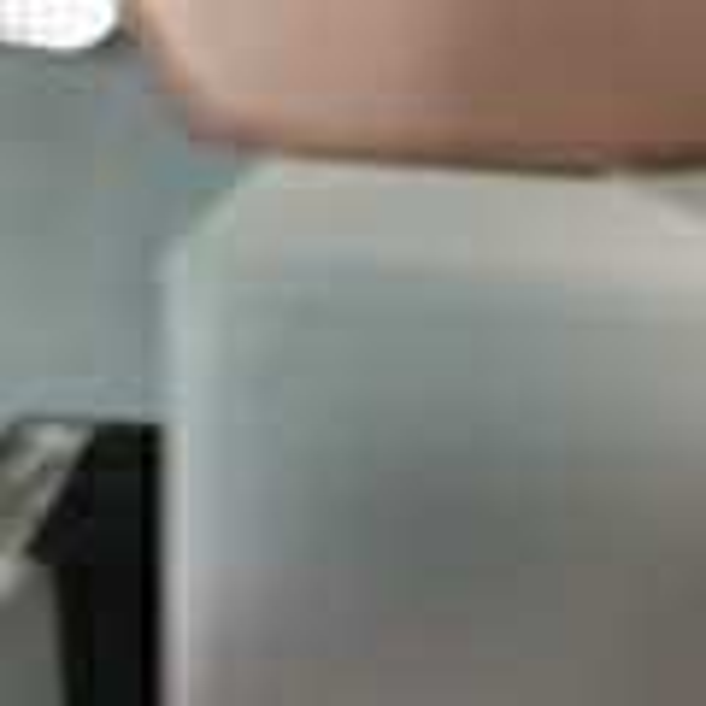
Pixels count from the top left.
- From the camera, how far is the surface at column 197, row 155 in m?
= 0.289
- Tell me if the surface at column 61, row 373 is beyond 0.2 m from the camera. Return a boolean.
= true
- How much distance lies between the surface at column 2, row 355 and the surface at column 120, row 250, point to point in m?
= 0.057
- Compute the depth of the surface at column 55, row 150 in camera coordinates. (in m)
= 0.288
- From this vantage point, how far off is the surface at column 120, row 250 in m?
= 0.299
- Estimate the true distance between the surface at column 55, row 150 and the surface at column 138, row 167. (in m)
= 0.026
